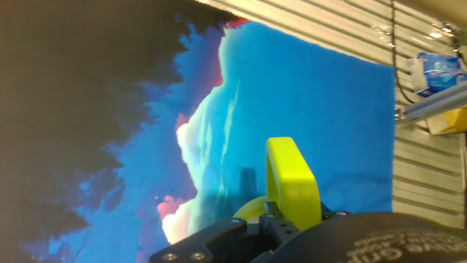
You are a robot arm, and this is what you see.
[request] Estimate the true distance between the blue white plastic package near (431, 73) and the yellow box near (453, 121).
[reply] 124 millimeters
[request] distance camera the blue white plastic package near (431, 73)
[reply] 783 millimeters
